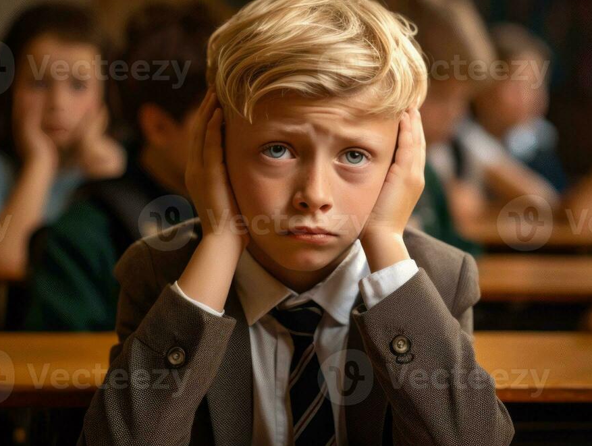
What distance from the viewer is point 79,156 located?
142 inches

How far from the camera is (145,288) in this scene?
4.36 feet

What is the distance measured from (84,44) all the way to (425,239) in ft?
7.29

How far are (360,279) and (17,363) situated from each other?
626 millimetres

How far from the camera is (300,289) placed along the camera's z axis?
51.7 inches

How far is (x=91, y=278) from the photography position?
216 centimetres

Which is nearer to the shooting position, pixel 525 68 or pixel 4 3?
pixel 525 68

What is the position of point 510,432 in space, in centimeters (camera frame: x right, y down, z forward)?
(26, 26, 119)

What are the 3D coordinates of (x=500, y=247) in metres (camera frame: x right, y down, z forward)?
(0.80, 0.09, 3.82)

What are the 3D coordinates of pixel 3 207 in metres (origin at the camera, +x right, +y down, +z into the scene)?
(-1.00, -0.05, 3.44)

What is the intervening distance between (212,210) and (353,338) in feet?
0.81

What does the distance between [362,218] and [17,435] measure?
891mm

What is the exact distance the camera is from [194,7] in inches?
97.0

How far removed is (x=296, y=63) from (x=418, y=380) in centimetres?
40

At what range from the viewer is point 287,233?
1214 mm

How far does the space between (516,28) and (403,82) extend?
6032 mm

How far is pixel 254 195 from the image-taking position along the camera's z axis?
1.22 m

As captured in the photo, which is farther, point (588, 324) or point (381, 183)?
point (588, 324)

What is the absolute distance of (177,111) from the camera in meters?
2.30

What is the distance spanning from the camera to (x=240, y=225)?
1.27 m

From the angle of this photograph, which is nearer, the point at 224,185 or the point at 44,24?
the point at 224,185

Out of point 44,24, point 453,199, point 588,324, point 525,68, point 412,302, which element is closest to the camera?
point 412,302

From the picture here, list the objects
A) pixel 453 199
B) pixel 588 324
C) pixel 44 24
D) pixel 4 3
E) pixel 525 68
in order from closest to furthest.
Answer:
1. pixel 588 324
2. pixel 44 24
3. pixel 453 199
4. pixel 525 68
5. pixel 4 3
